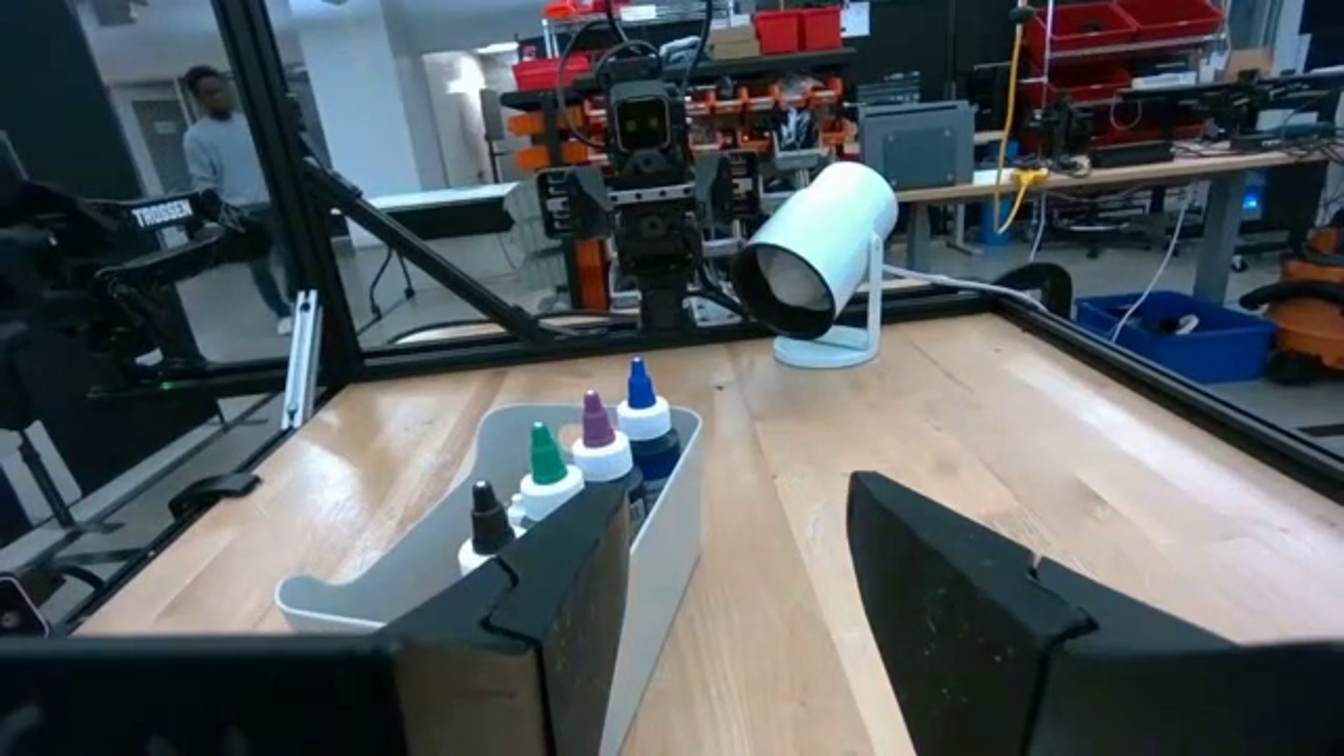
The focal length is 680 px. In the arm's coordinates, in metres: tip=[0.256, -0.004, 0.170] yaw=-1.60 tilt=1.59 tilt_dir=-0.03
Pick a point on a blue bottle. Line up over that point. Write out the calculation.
Blue bottle: pixel (641, 412)
Where the gripper would land: below the picture
Error right in the picture ≈ -0.035 m
Error up in the picture ≈ 0.208 m
Picture right, in the arm's axes = (cos(yaw), sin(yaw)) = (cos(-1.60), sin(-1.60)) = (-0.029, -1.000)
Picture up, in the arm's axes = (-sin(yaw), cos(yaw)) = (1.000, -0.029)
Move = error right · picture right + error up · picture up = -0.035 · (-0.029, -1.000) + 0.208 · (1.000, -0.029) = (0.209, 0.029) m
Target = tip + move = (0.256, -0.004) + (0.209, 0.029) = (0.465, 0.025) m
Distance to move = √(0.209² + 0.029²) = 0.211 m
Lined up to begin with (within 0.02 m)? 0.211 ≥ 0.02, so no
